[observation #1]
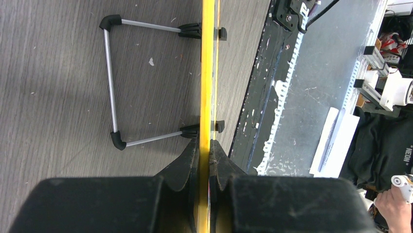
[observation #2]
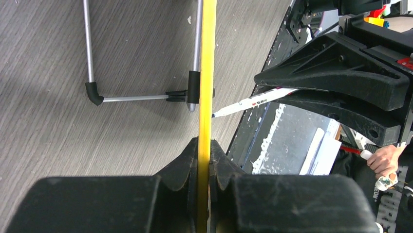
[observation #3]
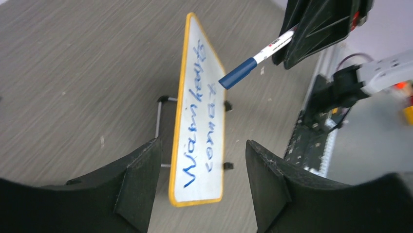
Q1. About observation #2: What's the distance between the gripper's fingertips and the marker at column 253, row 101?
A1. 81 mm.

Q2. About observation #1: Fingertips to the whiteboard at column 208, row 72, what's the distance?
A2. The whiteboard at column 208, row 72 is 58 mm away.

